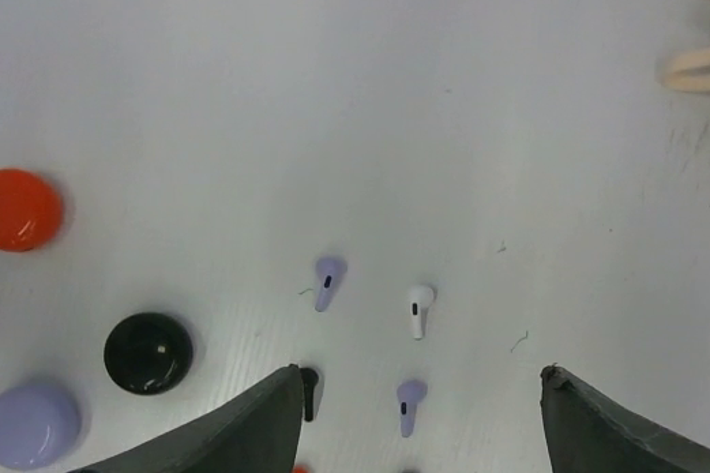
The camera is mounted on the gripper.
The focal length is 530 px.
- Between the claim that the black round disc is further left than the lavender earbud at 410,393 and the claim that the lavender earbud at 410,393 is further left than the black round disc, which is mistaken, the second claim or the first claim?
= the second claim
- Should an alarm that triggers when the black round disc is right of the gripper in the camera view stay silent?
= yes
